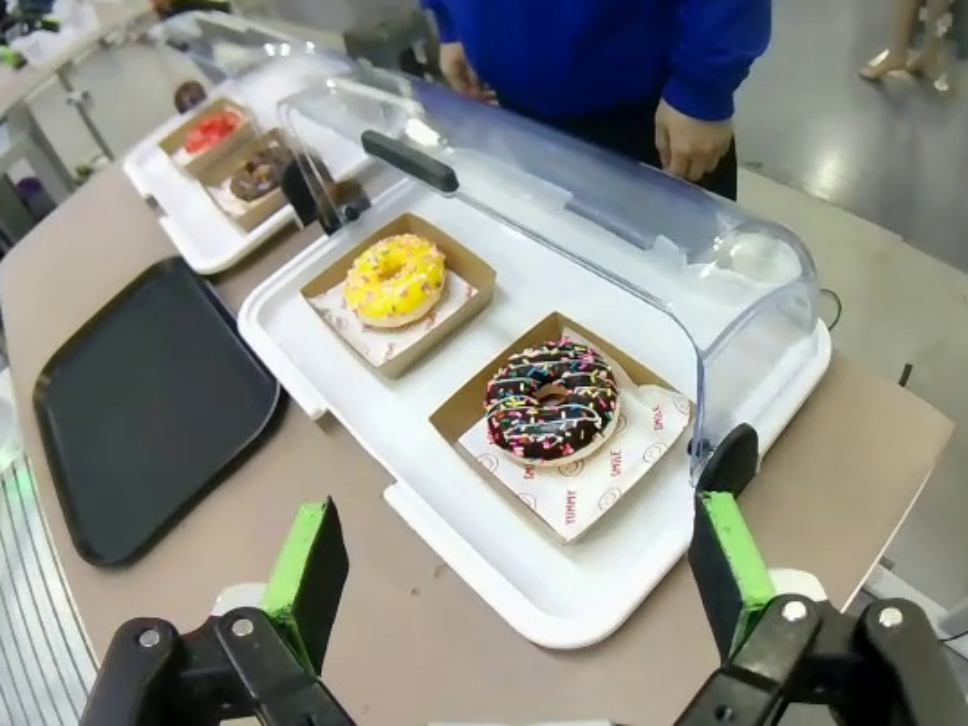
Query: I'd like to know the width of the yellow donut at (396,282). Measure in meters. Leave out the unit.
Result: 0.090
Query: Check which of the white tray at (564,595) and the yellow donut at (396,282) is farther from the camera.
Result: yellow donut
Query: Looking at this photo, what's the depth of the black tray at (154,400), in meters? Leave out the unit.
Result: 0.555
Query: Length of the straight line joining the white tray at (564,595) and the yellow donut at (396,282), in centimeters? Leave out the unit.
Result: 29.7
